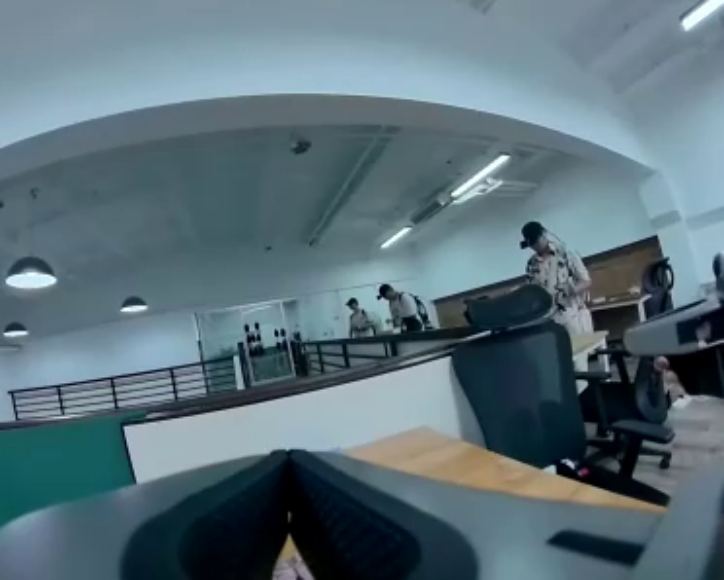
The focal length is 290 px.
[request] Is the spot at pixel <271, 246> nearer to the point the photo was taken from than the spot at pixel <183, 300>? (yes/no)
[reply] No.
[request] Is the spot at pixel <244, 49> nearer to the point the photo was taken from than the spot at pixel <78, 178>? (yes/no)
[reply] Yes.
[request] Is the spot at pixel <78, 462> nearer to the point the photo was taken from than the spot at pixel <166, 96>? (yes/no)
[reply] Yes.
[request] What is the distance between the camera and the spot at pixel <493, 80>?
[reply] 5.6 feet.
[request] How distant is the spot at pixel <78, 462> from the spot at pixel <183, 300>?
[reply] 13.3 feet.
